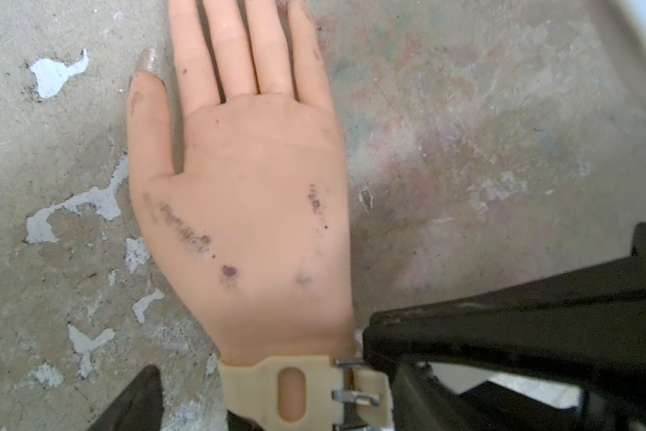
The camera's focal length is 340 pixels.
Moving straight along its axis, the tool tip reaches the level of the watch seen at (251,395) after 0.6cm.
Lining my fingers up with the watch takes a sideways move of 0.9cm to the left.
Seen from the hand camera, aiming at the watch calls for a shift down.
